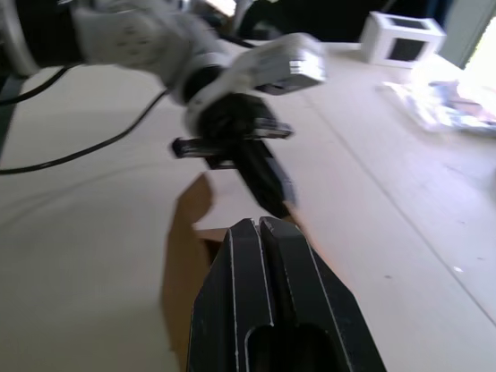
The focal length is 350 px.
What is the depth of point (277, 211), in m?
0.23
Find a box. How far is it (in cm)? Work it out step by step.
Pixel: (396, 40)
Edges: (361, 36), (440, 46)
Span in pixels = √((440 - 361)² + (46 - 36)²) = 80 px
True span ≈ 13.8 cm
Distance = focal length · true span / span in pixels = 350 · 13.8 / 80 = 60.4 cm
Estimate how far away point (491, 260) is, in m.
0.33
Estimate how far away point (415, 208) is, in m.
0.37
